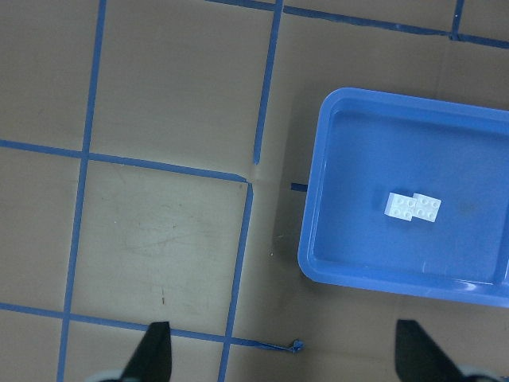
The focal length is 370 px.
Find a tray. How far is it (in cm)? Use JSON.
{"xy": [382, 143], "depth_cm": 51.9}
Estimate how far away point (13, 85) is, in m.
0.516
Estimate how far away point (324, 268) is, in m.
0.518
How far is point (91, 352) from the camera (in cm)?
54.7
